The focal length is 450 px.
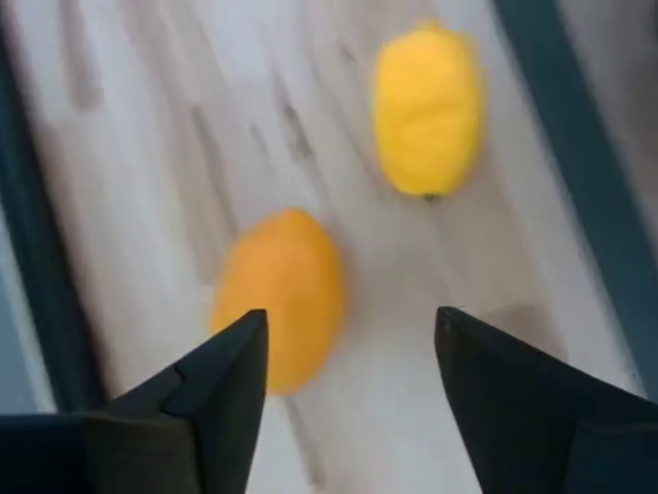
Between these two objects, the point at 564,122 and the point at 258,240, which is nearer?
the point at 258,240

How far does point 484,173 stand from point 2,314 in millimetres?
284

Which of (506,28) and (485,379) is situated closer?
(485,379)

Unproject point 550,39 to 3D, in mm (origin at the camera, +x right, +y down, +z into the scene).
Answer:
(97, -91, 198)

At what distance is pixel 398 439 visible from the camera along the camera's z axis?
0.207 m

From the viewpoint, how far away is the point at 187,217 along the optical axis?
23.0 centimetres

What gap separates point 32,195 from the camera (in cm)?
23.9

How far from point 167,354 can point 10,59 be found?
7.79 inches

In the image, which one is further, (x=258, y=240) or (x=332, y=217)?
(x=332, y=217)

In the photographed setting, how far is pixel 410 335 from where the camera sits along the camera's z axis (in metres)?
0.207

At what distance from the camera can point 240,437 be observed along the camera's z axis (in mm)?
79

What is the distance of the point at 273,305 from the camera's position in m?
0.168

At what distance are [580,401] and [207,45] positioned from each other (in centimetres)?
23.2

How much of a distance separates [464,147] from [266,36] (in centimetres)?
12.0

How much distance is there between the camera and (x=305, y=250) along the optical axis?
0.567 feet

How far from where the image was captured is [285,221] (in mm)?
179

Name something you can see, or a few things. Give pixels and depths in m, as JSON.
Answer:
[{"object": "yellow fruit", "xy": [425, 113], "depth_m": 0.168}, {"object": "orange fruit", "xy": [277, 298], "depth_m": 0.168}]

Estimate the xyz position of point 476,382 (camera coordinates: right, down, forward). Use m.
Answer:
(0.028, 0.026, 0.085)
